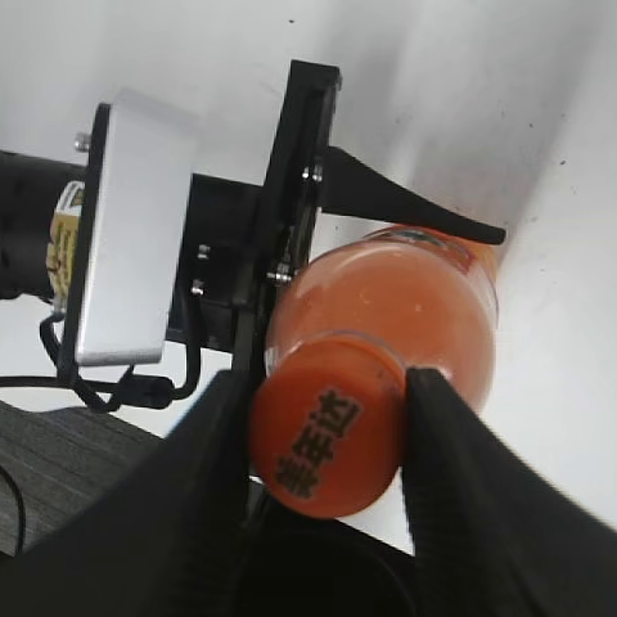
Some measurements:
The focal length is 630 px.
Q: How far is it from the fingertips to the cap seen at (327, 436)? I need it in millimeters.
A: 16 millimeters
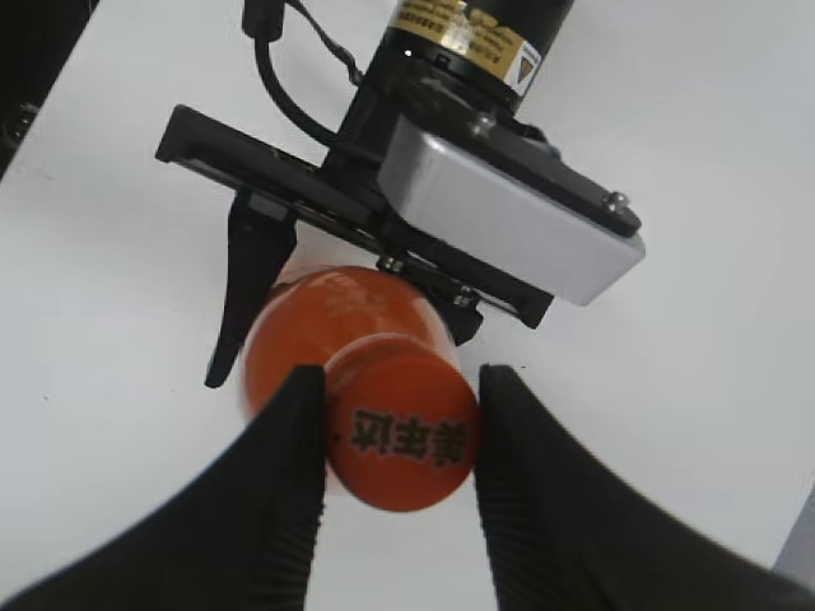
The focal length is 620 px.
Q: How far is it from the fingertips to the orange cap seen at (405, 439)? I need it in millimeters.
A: 12 millimeters
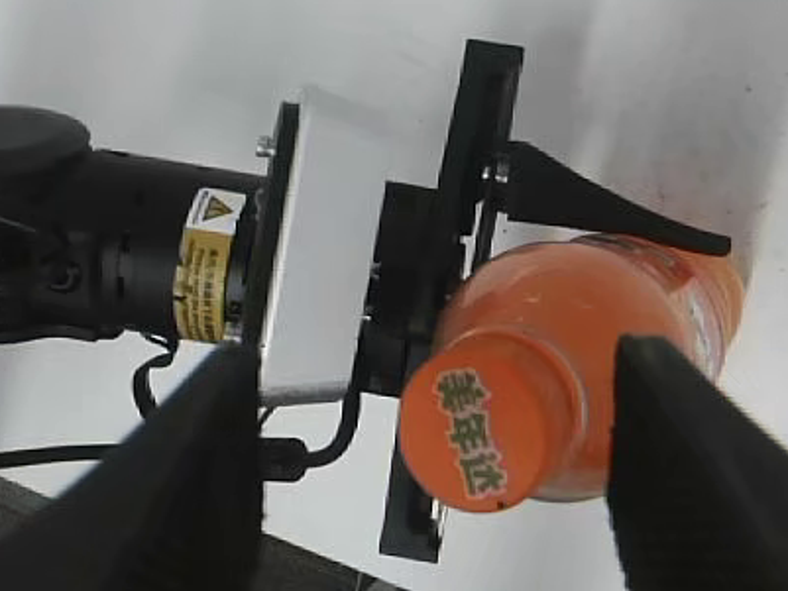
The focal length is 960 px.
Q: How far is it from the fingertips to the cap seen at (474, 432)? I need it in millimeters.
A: 44 millimeters
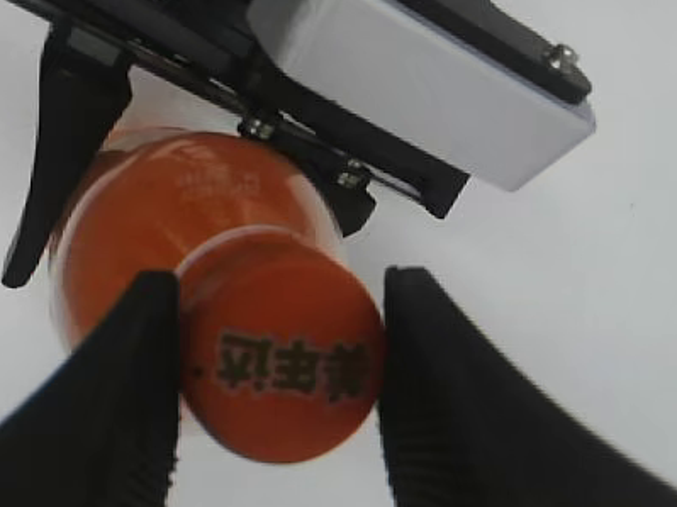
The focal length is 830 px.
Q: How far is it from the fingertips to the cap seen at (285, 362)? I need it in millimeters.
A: 12 millimeters
